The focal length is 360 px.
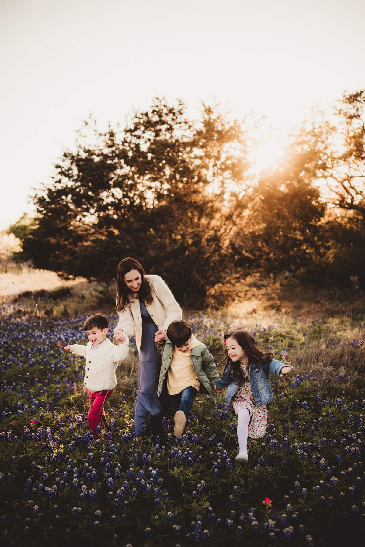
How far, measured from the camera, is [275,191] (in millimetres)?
11297

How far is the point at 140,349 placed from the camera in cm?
439

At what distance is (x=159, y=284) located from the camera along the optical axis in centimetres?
441

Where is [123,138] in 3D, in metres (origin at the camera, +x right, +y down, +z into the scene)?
(-1.90, -4.38, 11.62)

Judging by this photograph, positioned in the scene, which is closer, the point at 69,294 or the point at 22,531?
the point at 22,531

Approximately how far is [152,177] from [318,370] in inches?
302

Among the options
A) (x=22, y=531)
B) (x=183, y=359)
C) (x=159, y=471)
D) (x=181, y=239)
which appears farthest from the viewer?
(x=181, y=239)

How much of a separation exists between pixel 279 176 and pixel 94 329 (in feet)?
29.4

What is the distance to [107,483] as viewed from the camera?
3.30 meters

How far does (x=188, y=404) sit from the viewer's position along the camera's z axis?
395cm

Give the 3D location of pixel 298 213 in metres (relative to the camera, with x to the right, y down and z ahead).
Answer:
(3.75, -1.93, 11.59)

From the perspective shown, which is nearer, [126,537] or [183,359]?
[126,537]

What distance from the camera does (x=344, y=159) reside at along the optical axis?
11.0 metres

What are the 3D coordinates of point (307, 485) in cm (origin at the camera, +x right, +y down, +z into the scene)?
(117, 199, 337)

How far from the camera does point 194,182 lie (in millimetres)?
10992

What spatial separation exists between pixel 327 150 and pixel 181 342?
377 inches

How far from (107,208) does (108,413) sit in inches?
305

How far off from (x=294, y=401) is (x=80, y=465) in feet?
9.27

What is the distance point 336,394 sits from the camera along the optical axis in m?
4.97

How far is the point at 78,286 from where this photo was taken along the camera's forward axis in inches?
671

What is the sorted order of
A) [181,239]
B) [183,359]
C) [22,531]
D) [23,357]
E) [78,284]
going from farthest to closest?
[78,284] > [181,239] > [23,357] > [183,359] > [22,531]

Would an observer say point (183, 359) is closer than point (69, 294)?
Yes

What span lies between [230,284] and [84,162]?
6.14 metres
